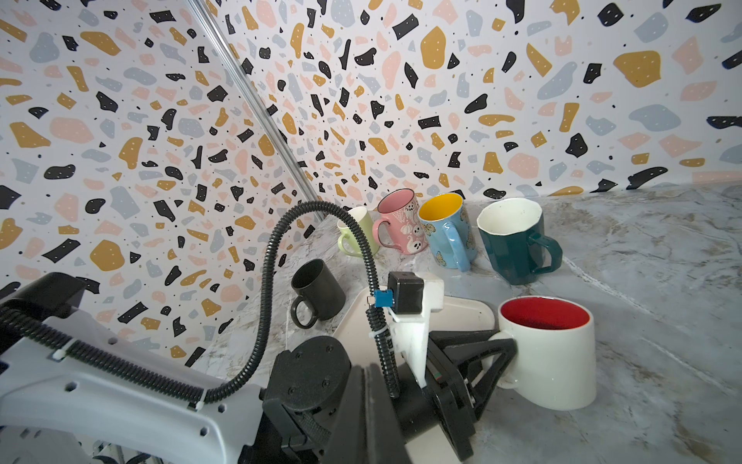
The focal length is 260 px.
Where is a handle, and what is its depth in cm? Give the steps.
Pixel: (457, 245)
Edge pixels: (447, 222), (466, 271)
Apparent size = √((466 − 447)² + (271 − 222)²) = 53 px
True size ≈ 8.4 cm
Distance from the camera = focal length × true size / apparent size = 260 × 8.4 / 53 = 41.2 cm
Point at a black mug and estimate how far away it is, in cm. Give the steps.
Pixel: (315, 285)
Edge pixels: (296, 272), (327, 319)
Apparent size = √((327 − 296)² + (319 − 272)²) = 56 px
True size ≈ 11.6 cm
Distance from the camera = focal length × true size / apparent size = 260 × 11.6 / 56 = 53.9 cm
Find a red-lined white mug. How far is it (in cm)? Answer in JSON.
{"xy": [550, 372], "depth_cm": 24.8}
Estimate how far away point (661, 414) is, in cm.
24.7
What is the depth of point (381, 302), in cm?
23.5
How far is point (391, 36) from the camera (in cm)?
54.6
